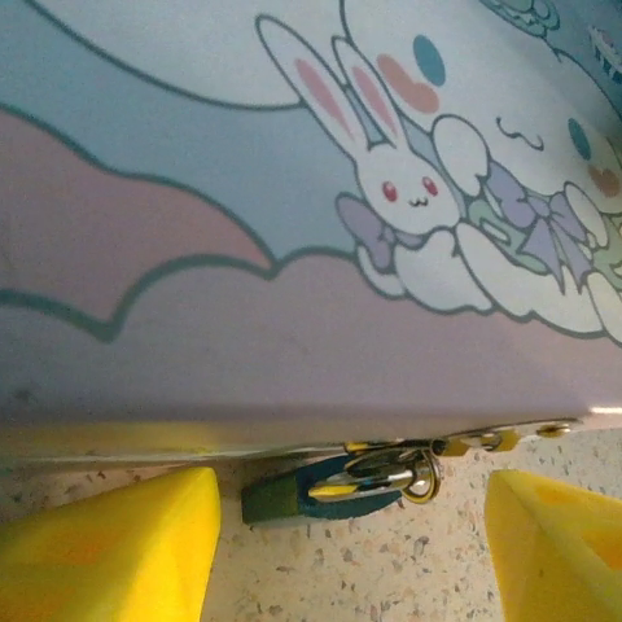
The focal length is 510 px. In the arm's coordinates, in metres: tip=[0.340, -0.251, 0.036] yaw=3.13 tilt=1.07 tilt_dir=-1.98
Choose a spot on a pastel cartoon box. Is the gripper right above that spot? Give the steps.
Pastel cartoon box: at (319, 193)
Going straight down, the gripper lands at: (351, 495)
Error right in the picture ≈ -0.038 m
Error up in the picture ≈ 0.019 m
Picture right, in the arm's axes = (cos(yaw), sin(yaw)) = (cos(3.13), sin(3.13)) = (-1.000, 0.012)
Picture up, in the arm's axes = (-sin(yaw), cos(yaw)) = (-0.012, -1.000)
Move = error right × picture right + error up × picture up = -0.038 × (-1.000, 0.012) + 0.019 × (-0.012, -1.000) = (0.038, -0.019) m
Goal = tip + move = (0.340, -0.251) + (0.038, -0.019) = (0.378, -0.270) m
Distance to move = √(0.038² + (-0.019)²) = 0.042 m
Lined up (within 0.02 m)? 0.042 ≥ 0.02, so no
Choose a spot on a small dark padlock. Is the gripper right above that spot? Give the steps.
Small dark padlock: at (340, 486)
Going straight down, the gripper lands at: (351, 495)
Error right in the picture ≈ -0.005 m
Error up in the picture ≈ 0.001 m
Picture right, in the arm's axes = (cos(yaw), sin(yaw)) = (cos(3.13), sin(3.13)) = (-1.000, 0.012)
Picture up, in the arm's axes = (-sin(yaw), cos(yaw)) = (-0.012, -1.000)
Move = error right × picture right + error up × picture up = -0.005 × (-1.000, 0.012) + 0.001 × (-0.012, -1.000) = (0.005, -0.001) m
Goal = tip + move = (0.340, -0.251) + (0.005, -0.001) = (0.345, -0.252) m
Distance to move = √(0.005² + (-0.001)²) = 0.005 m
Lined up (within 0.02 m)? 0.005 < 0.02, so yes
